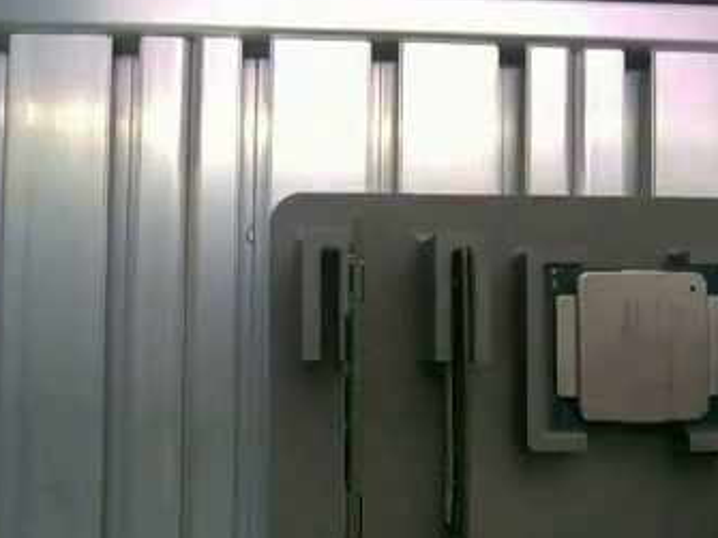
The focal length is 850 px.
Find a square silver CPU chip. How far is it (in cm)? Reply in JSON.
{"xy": [644, 341], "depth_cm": 23.8}
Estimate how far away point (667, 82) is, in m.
0.26
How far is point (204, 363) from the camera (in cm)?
25.7
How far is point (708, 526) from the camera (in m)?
0.25
